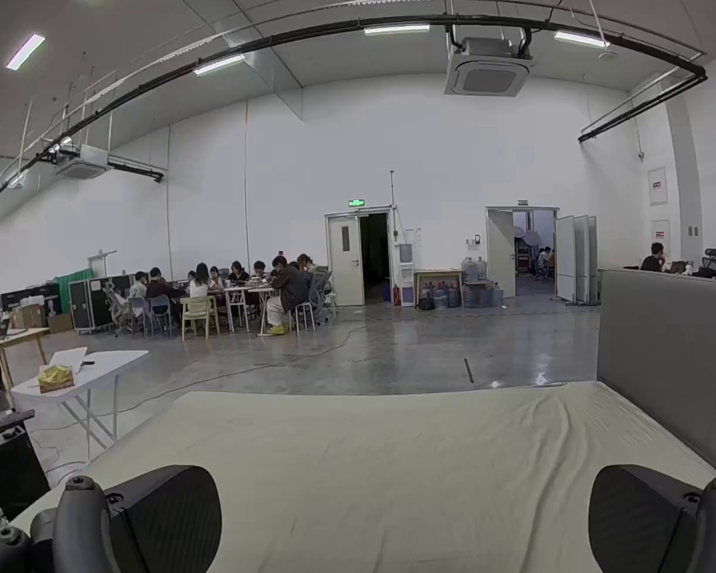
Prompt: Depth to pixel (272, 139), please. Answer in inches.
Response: About 287.7in.

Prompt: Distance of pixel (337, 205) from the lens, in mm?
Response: Roughly 7258mm.

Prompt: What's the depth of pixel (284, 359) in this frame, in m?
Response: Estimated at 3.703m.

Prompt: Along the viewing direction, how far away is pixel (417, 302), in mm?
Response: Close to 6739mm.

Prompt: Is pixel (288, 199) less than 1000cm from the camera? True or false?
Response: True.

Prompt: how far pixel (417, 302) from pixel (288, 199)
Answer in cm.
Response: Around 371.4cm, point to point.

